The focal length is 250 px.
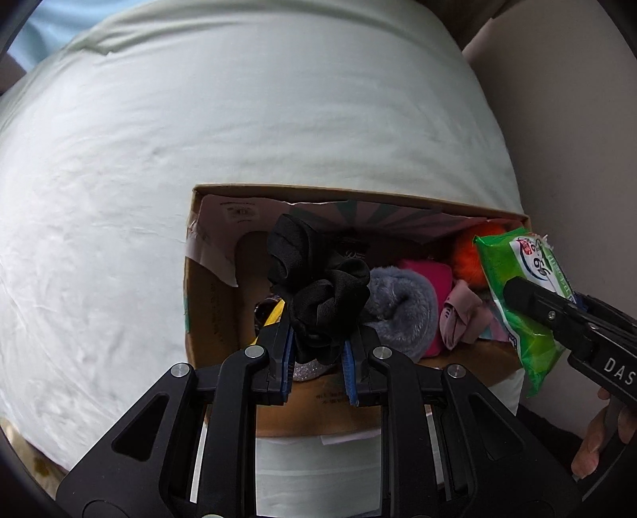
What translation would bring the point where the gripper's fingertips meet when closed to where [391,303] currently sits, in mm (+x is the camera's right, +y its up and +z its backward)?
(48, -1, -21)

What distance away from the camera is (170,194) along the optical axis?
230 mm

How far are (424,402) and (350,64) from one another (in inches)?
15.29

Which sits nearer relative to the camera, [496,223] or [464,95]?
[496,223]

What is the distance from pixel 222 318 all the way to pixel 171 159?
0.625 ft

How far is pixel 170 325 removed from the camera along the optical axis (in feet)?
0.714

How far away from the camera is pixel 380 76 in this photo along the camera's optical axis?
287mm

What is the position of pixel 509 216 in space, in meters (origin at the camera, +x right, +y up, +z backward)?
(0.187, 0.031, -0.182)

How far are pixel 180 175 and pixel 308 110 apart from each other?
6.66 inches

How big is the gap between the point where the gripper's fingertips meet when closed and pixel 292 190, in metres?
0.075

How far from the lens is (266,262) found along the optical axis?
0.230 m

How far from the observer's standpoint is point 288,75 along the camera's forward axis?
10.46 inches

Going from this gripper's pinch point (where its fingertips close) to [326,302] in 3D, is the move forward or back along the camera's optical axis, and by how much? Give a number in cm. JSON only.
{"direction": "back", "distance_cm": 4.3}

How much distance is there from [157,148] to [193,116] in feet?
0.192

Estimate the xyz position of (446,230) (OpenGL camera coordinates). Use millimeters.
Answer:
(127, 18, -216)

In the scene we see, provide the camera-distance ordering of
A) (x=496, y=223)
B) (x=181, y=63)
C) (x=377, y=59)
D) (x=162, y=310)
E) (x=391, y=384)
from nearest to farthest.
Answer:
(x=391, y=384) < (x=496, y=223) < (x=162, y=310) < (x=181, y=63) < (x=377, y=59)

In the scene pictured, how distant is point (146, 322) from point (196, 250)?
15.5cm

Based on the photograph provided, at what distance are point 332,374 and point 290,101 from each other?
0.312 metres

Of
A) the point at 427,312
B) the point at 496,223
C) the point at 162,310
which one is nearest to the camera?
the point at 427,312

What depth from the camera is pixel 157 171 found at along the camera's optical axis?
0.228m

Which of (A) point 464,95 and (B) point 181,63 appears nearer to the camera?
(B) point 181,63

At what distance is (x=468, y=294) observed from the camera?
202 mm

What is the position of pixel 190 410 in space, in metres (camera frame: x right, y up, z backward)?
(-0.039, -0.049, -0.055)

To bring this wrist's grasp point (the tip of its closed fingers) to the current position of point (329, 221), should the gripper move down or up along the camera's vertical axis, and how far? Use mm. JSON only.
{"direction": "up", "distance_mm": 57}

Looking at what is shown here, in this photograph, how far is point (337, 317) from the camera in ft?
0.282

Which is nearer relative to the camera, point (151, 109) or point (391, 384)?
point (391, 384)

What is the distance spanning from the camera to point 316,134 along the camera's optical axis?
262mm
